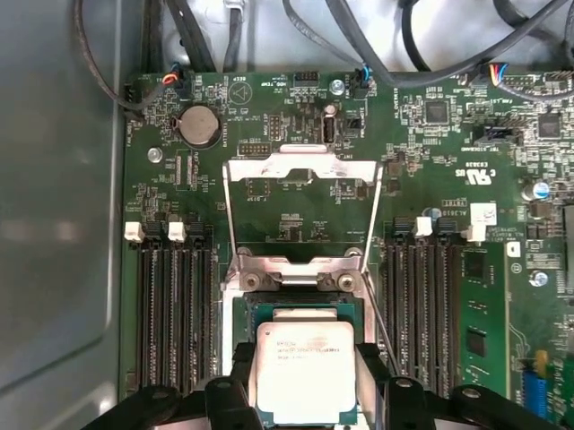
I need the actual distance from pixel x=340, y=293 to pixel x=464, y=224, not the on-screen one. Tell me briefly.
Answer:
Close to 7.3 centimetres.
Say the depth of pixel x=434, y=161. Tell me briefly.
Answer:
About 18.2 centimetres from the camera.
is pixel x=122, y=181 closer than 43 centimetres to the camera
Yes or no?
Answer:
yes
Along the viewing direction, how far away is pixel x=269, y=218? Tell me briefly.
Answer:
Depth: 18.1 centimetres.
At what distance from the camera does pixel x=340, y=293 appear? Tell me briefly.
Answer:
Looks like 16.9 centimetres.
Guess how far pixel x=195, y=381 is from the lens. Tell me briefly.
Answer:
I'd say 17.5 centimetres.
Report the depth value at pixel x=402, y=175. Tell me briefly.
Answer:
Approximately 18.2 centimetres.
